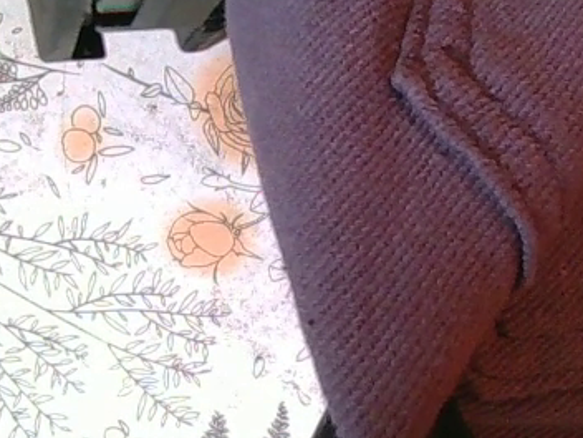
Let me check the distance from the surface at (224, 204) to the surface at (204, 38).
About 5.6 centimeters

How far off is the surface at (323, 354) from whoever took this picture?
About 8.1 centimeters

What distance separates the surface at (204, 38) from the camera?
About 13.7 centimeters

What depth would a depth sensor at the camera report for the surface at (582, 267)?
About 12.5 centimeters

